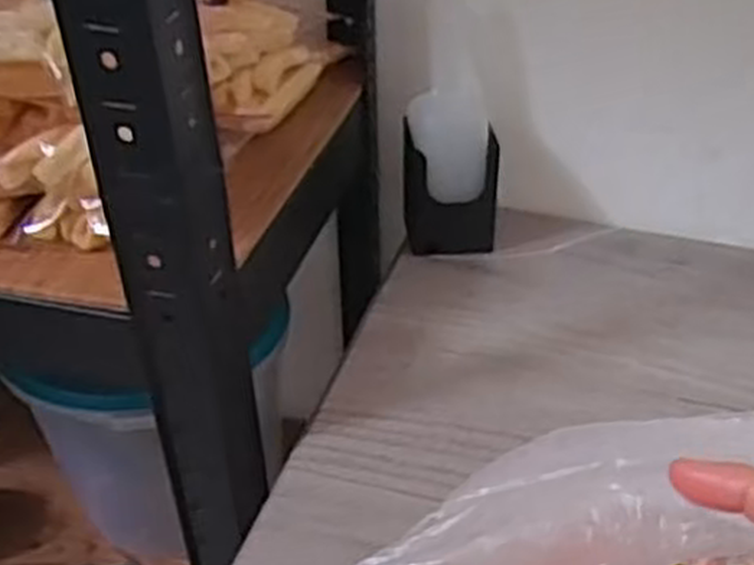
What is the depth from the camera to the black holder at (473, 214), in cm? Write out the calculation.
Edge pixels: (410, 117), (410, 252)
Real span across the line of sight ≈ 9.1 cm
Span in pixels = 252 - 117 = 135 px
Focal length ≈ 950 px
Depth = focal length · real span / span in pixels = 950 · 9.1 / 135 = 64.0 cm
